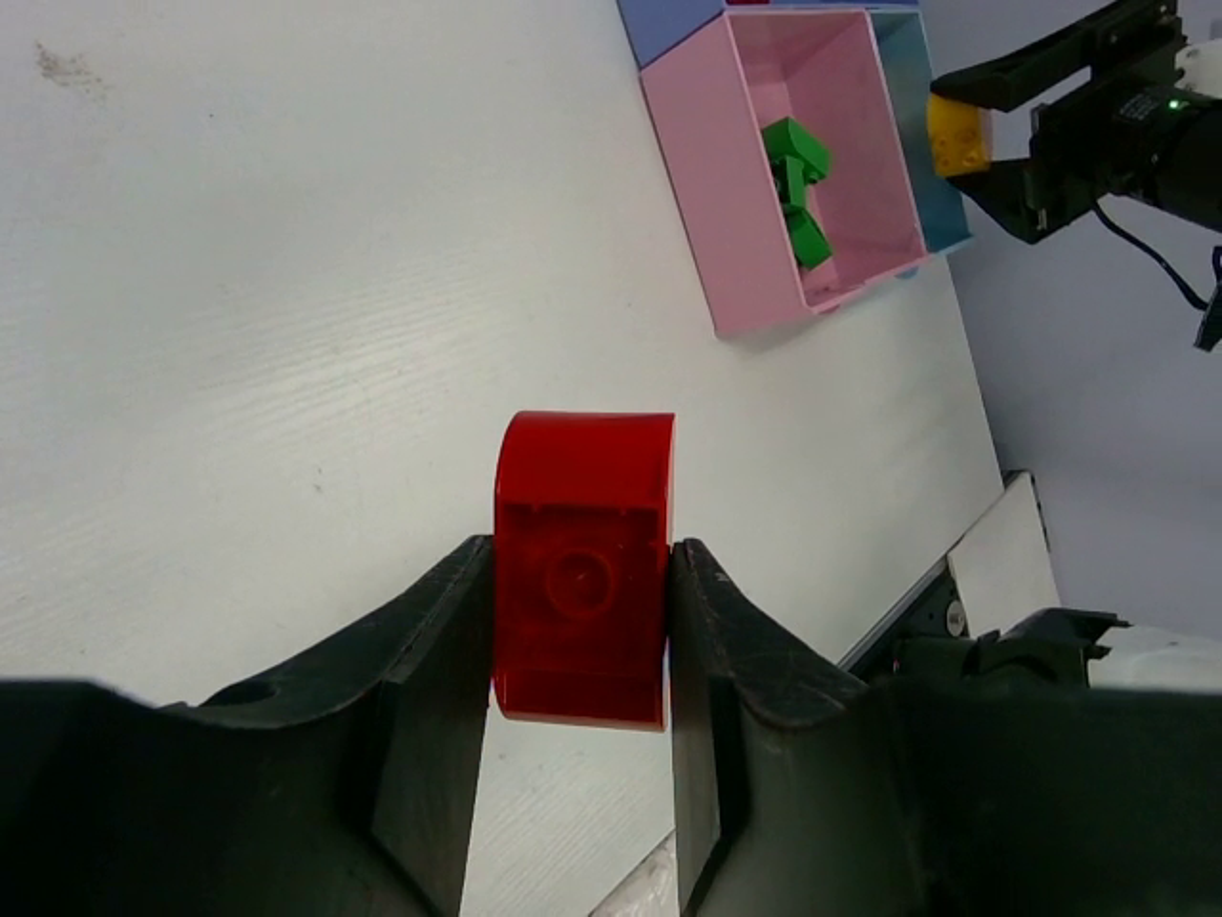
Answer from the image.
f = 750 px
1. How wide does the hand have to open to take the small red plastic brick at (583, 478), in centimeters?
2.9
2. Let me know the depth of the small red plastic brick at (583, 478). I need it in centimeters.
13.2
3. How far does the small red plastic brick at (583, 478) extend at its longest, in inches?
2.2
